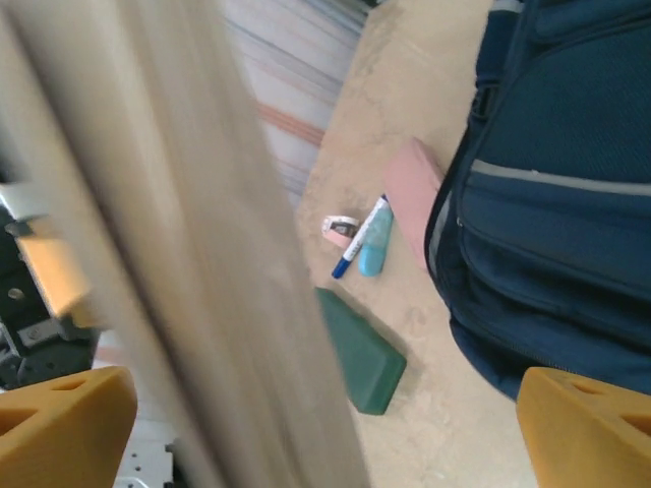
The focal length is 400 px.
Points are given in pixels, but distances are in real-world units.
[request] How long would a straight line from point (484, 424) to point (84, 124) be? Roughly is fine.
[reply] My estimate is 34 centimeters.
[request] Find the depth of point (484, 424). Roughly is fine.
[reply] Point (484, 424) sits about 31 centimeters away.
[request] Can you measure point (247, 18) to point (630, 419)? Roughly is fine.
[reply] Somewhere around 78 centimeters.
[request] Find the distance between point (37, 249) and the camera. Roughly is fine.
[reply] The depth is 15 centimeters.
[request] Which is the more distant of point (63, 301) and point (247, 18)?
[reply] Point (247, 18) is more distant.
[request] How far is point (63, 301) located from point (37, 249)? Roughly is fine.
[reply] Best guess: 2 centimeters.
